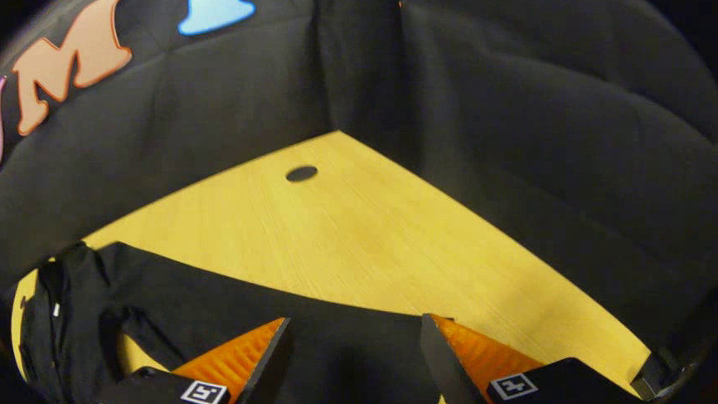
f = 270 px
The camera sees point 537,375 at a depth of 0.06 m.
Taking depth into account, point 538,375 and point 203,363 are 0.13 m apart.
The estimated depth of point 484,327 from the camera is 0.18 m.
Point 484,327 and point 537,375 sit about 0.14 m from each other.
